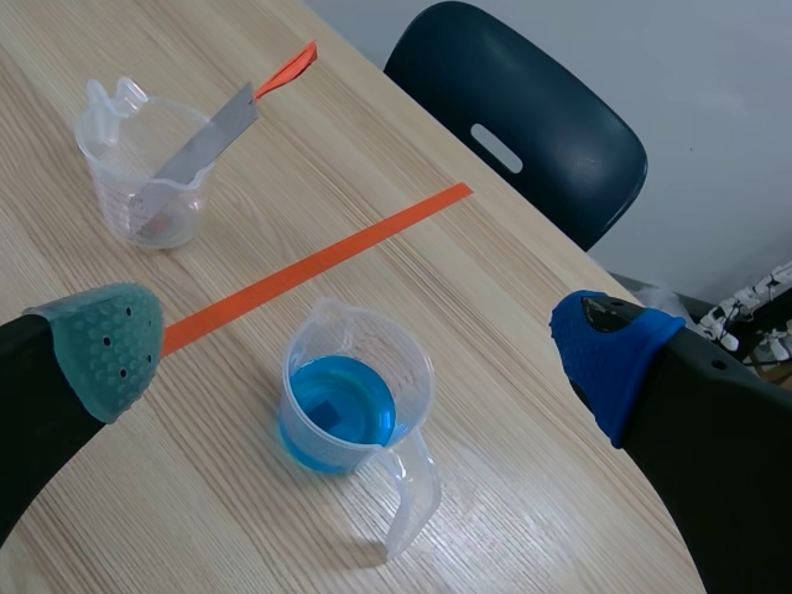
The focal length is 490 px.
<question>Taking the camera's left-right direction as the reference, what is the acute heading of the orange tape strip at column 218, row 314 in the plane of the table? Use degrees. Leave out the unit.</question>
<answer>45</answer>
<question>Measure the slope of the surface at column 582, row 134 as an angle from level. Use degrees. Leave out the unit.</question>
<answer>49</answer>
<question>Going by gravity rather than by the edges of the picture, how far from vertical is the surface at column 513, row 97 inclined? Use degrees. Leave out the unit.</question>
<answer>14</answer>
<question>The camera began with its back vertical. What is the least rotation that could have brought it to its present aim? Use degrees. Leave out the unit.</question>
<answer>50</answer>
